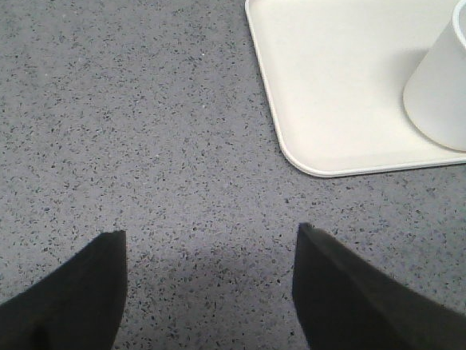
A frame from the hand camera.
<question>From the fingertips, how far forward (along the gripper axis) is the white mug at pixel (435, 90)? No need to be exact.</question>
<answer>Along the tool axis, the white mug at pixel (435, 90) sits beyond the tool tip by 20 cm.</answer>
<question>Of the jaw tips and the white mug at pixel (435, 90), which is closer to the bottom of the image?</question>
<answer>The jaw tips are closer to the bottom edge than the white mug at pixel (435, 90).</answer>
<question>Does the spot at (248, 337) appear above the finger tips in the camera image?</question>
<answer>No.</answer>
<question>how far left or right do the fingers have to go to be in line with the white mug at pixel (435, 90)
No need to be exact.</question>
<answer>The sideways correction needed to align the end effector with the white mug at pixel (435, 90) is 17 cm right.</answer>
